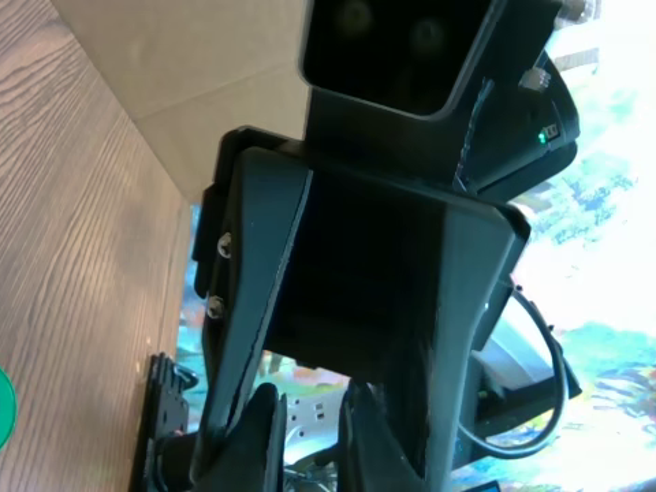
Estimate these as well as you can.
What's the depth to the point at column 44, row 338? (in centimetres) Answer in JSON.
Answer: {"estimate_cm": 43.0}
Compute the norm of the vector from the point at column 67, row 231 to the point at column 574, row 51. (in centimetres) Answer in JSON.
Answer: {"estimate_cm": 102.5}
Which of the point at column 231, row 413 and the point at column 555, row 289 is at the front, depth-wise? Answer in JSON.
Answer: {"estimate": "point at column 231, row 413"}
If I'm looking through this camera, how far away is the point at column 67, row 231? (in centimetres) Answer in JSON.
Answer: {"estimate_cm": 51.4}
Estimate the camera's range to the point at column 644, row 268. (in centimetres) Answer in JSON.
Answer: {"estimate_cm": 146.8}
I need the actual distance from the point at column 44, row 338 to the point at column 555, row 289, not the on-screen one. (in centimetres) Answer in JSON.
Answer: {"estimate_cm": 147.3}
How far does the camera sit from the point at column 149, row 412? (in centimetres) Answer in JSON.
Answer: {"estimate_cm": 55.3}
